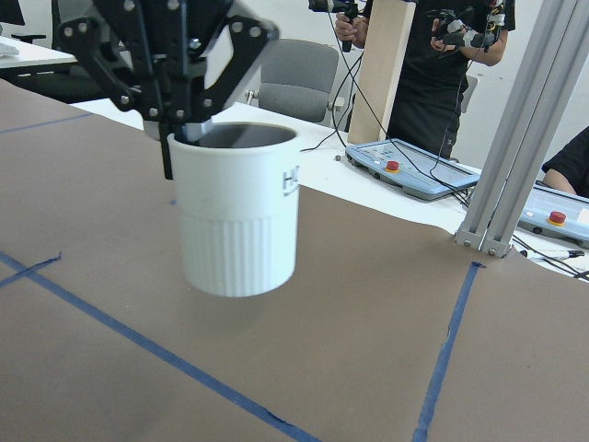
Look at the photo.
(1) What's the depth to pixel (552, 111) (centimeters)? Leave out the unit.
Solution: 47.9
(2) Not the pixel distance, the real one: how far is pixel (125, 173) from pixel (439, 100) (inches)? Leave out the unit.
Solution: 44.8
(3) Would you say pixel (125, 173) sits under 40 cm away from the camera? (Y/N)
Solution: N
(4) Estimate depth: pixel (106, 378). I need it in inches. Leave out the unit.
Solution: 13.3
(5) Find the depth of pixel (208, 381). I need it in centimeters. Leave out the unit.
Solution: 34.8
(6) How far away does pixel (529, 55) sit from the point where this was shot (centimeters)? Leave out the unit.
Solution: 47.2
